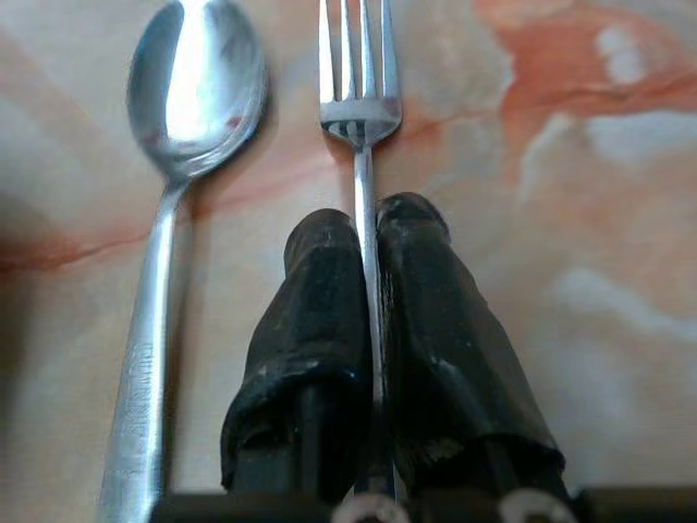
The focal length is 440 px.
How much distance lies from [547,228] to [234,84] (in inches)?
3.48

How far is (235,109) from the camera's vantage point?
115mm

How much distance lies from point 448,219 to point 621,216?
0.040m

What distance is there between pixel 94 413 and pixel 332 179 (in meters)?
0.076

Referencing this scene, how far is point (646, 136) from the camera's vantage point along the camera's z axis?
0.110 meters

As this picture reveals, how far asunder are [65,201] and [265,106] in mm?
57

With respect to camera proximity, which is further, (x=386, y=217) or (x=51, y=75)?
(x=51, y=75)

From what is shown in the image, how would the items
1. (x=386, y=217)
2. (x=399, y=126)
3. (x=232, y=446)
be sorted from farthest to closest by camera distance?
1. (x=399, y=126)
2. (x=386, y=217)
3. (x=232, y=446)

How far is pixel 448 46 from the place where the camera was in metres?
0.125

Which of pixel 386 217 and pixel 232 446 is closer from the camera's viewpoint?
pixel 232 446

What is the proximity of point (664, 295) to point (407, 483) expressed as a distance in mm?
69

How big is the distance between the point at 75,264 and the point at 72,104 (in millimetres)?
51

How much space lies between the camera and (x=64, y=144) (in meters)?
0.119

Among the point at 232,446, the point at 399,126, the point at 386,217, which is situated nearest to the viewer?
the point at 232,446

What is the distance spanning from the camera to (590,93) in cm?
11.7

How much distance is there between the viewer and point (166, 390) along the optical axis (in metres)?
0.088

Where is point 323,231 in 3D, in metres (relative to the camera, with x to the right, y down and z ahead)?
(-0.005, -0.006, 0.083)

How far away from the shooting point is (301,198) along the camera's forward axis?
112 mm

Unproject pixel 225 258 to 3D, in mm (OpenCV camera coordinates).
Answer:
(-29, 0, 104)

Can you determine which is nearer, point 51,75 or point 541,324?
point 541,324

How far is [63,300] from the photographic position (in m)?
0.105

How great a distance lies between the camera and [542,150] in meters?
0.111

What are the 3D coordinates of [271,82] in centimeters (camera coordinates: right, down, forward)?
(-2.1, -5.0, 12.1)
